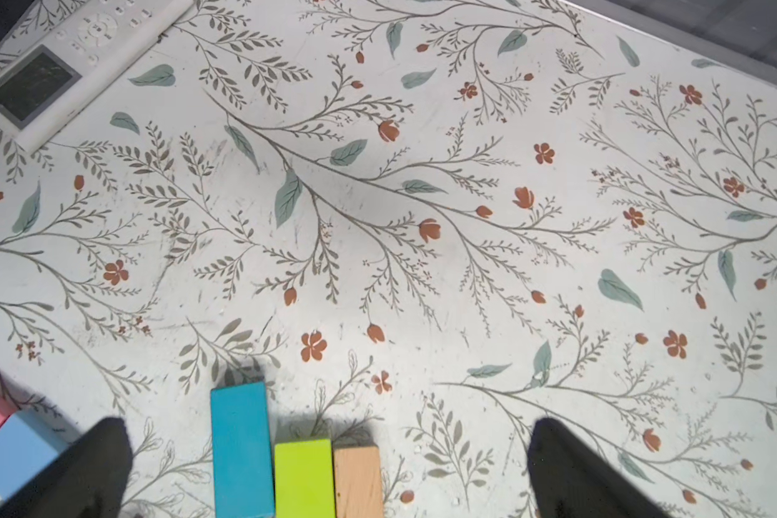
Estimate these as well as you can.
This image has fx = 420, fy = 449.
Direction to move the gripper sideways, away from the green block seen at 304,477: right.
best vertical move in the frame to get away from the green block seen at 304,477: up
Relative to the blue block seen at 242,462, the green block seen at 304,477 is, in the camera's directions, 3.2 cm to the right, 0.9 cm down and 0.2 cm forward.
